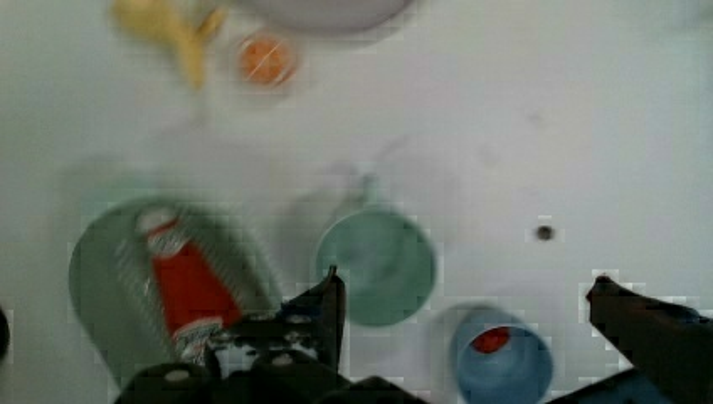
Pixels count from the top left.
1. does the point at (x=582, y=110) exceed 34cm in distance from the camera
Yep
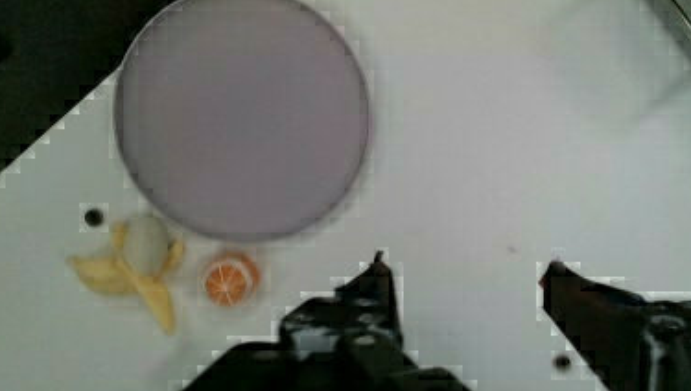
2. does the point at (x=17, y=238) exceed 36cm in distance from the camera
Yep
